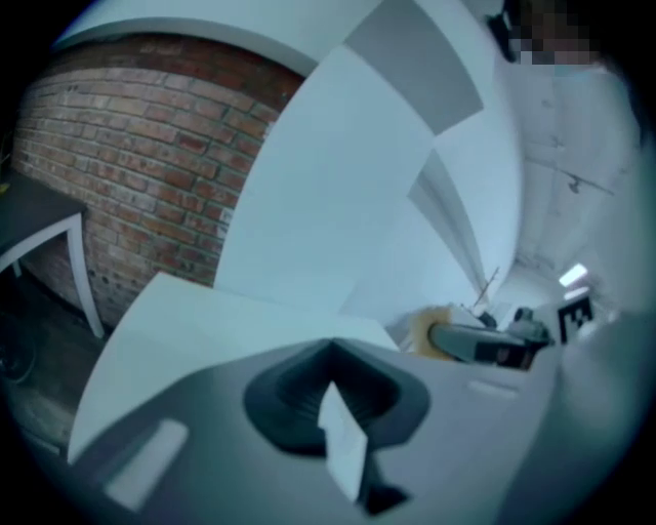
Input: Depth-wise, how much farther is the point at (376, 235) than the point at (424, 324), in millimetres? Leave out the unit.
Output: 312
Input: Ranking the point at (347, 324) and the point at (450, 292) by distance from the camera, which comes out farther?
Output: point at (450, 292)
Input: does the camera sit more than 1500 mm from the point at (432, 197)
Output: No.
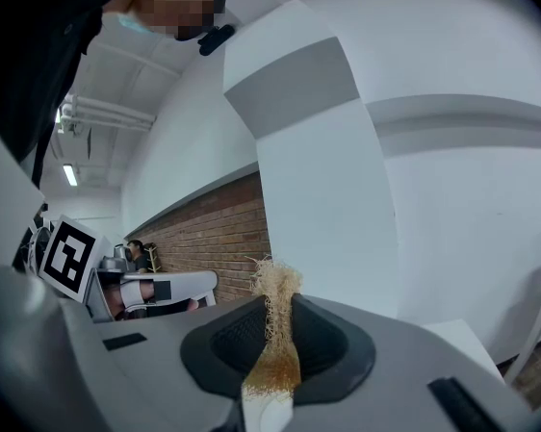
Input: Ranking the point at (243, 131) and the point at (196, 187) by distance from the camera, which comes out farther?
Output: point at (196, 187)
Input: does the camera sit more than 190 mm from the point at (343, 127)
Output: Yes.
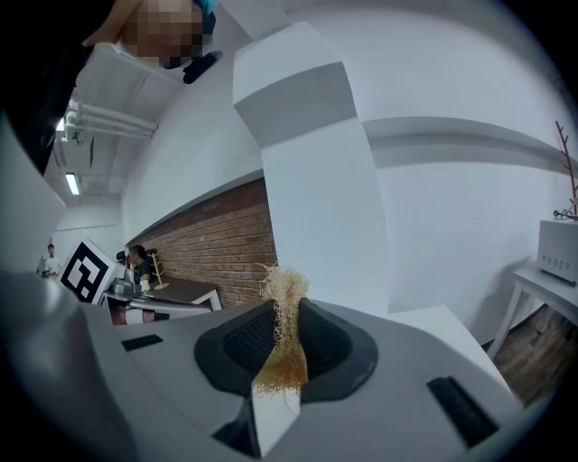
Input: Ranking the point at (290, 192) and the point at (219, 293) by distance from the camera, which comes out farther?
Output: point at (219, 293)
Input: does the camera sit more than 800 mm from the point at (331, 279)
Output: No.
